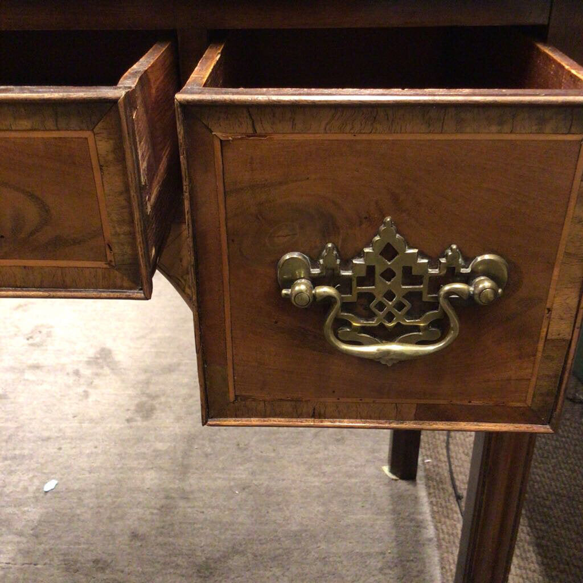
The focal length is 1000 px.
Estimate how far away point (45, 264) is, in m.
0.96
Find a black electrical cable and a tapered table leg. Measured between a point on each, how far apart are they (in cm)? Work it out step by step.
Black electrical cable: at (452, 476), depth ≈ 166.4 cm
Tapered table leg: at (405, 454), depth ≈ 161.5 cm
Gap across the image ≈ 9.6 cm
Depth gap = 166.4 - 161.5 = 4.9 cm
Straight-line distance = sqrt(gap across the image^2 + depth gap^2) = sqrt(9.6^2 + 4.9^2) = 10.8 cm
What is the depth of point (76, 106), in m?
0.90
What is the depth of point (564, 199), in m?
0.90
